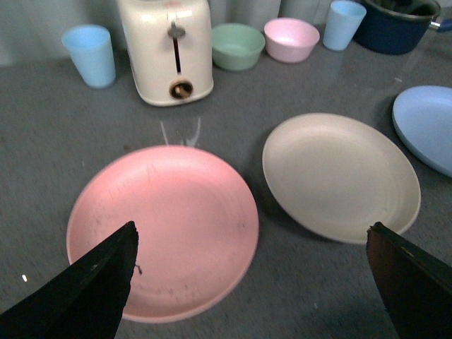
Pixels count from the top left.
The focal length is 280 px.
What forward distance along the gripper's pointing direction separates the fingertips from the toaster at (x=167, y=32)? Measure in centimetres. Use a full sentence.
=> Depth-wise, along the approach, the toaster at (x=167, y=32) lies in front of the fingers by 34.6 centimetres.
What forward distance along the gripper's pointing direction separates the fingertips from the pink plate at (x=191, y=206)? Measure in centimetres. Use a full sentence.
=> Depth-wise, along the approach, the pink plate at (x=191, y=206) lies in front of the fingers by 22.8 centimetres.
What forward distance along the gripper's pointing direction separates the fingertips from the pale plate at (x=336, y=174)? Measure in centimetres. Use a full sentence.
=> Depth-wise, along the approach, the pale plate at (x=336, y=174) lies in front of the fingers by 28.2 centimetres.
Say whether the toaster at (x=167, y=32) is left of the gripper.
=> Yes
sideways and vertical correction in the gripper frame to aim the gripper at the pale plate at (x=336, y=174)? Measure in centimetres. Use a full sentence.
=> To center the pale plate at (x=336, y=174) on the tool axis, the gripper moves 15.6 centimetres right and 14.0 centimetres down.
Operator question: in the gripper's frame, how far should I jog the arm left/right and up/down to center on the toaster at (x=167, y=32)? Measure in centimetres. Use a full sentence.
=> In the gripper's frame, pointing the fingers straight at the toaster at (x=167, y=32) calls for a shift of 8.7 centimetres left and 4.6 centimetres up.
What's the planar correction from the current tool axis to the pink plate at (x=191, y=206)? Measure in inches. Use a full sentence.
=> The alignment correction needed for the pink plate at (x=191, y=206) in the gripper's frame is 2.2 inches left and 6.2 inches down.
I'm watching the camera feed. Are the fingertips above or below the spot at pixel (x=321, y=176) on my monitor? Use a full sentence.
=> The fingertips appear below the spot at pixel (x=321, y=176) in the shot.
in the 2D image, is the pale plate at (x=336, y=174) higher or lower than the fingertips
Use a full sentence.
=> The pale plate at (x=336, y=174) is higher in the 2D image.
